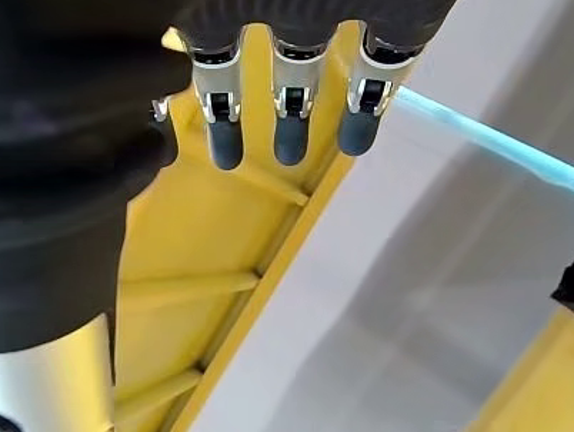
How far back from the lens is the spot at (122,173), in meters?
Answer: About 0.062 m
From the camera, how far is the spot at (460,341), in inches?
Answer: About 28.5 in
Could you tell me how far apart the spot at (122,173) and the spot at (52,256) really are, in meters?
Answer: About 0.015 m
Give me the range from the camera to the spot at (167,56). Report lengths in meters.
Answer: About 0.063 m
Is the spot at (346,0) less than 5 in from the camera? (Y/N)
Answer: Y
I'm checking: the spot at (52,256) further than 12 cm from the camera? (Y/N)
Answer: N
